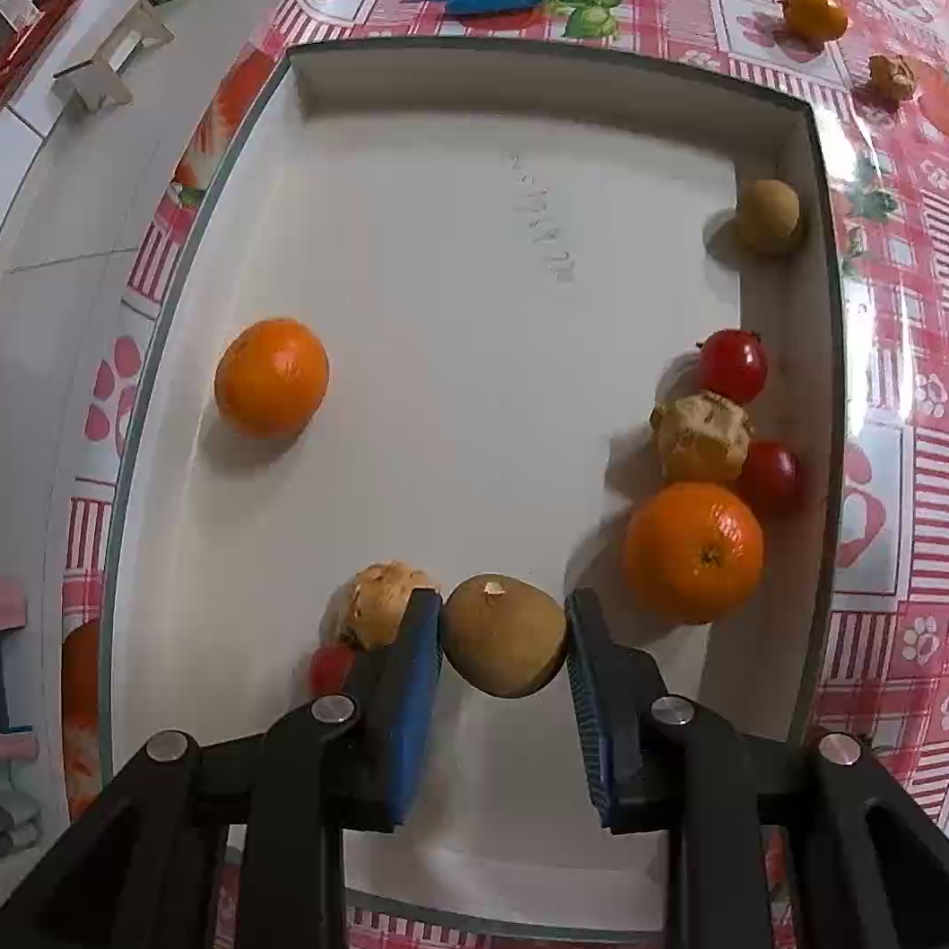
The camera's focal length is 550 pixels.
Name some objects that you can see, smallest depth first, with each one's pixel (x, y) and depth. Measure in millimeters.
red cherry tomato: [330, 664]; 143 mm
red cherry tomato: [770, 480]; 150 mm
red cherry tomato: [733, 362]; 151 mm
white rectangular tray: [501, 256]; 179 mm

